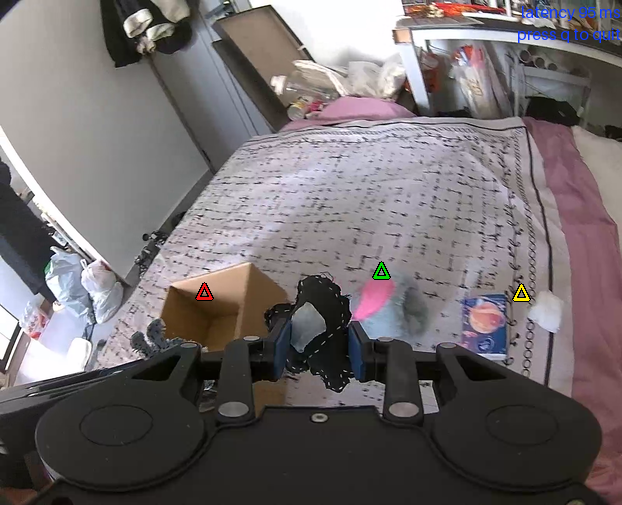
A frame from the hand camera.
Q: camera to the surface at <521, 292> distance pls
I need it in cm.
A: About 28.8 cm.
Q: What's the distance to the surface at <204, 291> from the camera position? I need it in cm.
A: About 37.0 cm.
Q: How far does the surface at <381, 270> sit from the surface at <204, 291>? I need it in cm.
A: About 23.8 cm.
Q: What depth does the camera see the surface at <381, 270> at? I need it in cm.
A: About 37.1 cm.
